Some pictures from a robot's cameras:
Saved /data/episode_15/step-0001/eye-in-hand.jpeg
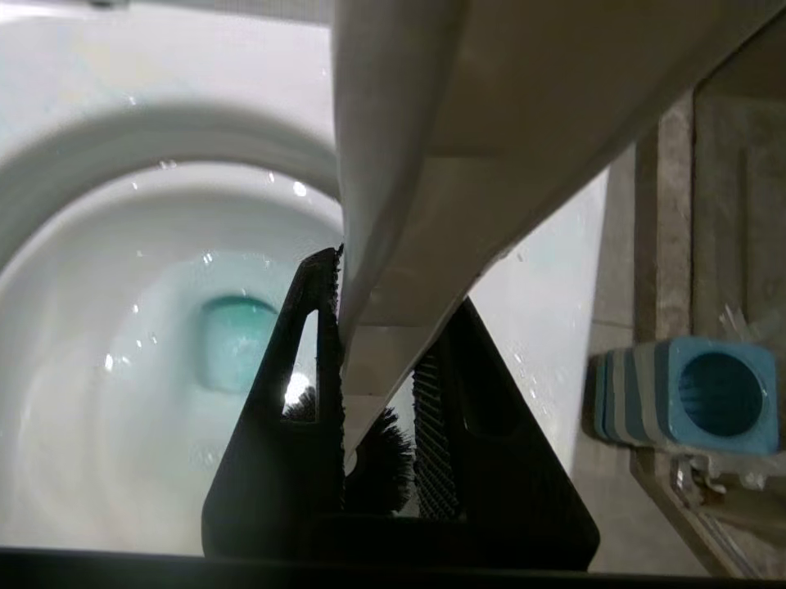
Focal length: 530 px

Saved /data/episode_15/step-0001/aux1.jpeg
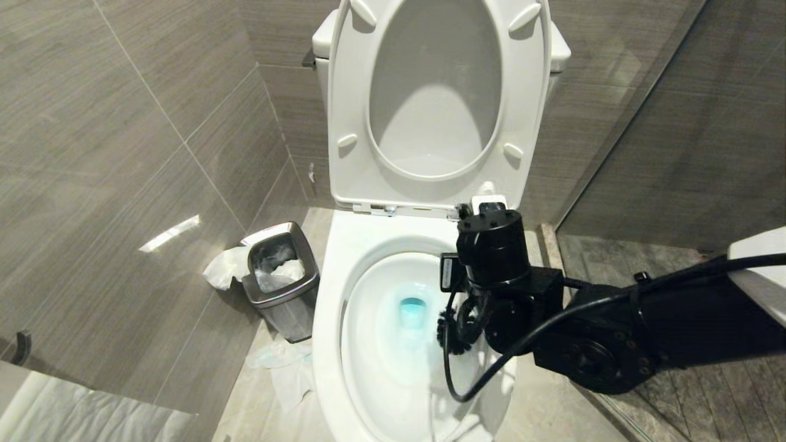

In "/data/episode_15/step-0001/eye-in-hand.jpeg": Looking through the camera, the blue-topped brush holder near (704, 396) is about 49 cm away.
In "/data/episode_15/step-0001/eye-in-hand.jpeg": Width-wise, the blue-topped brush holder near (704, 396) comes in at 10 cm.
